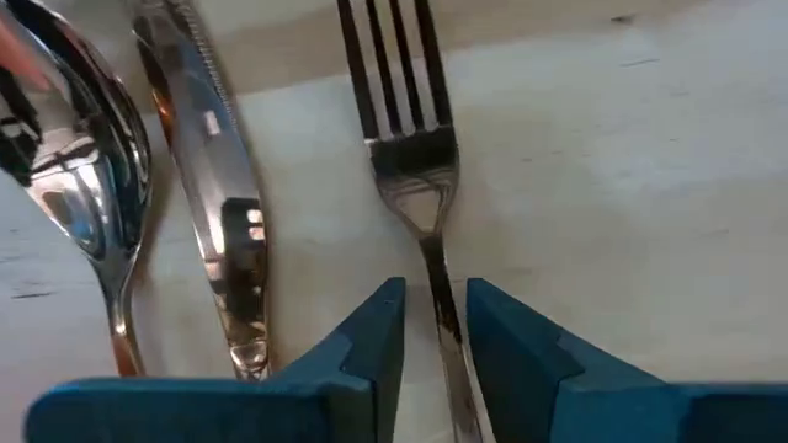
[request] Which way should a virtual pan shift the view, left or right, so that the knife at pixel (217, 211) drifts toward the centre?
[reply] Left
[request] In the picture, if the knife at pixel (217, 211) slid a little to the left, would the sideways gap between the knife at pixel (217, 211) and the fork at pixel (400, 135) widen?
[reply] Yes
[request] If the spoon at pixel (74, 160) had been mistakenly moved to exactly where the fork at pixel (400, 135) is, which way would it need to go back in the image, right or left?
[reply] Left
[request] After a quarter turn to the right, which edge would the spoon at pixel (74, 160) be closer to, the bottom or top?
[reply] Top
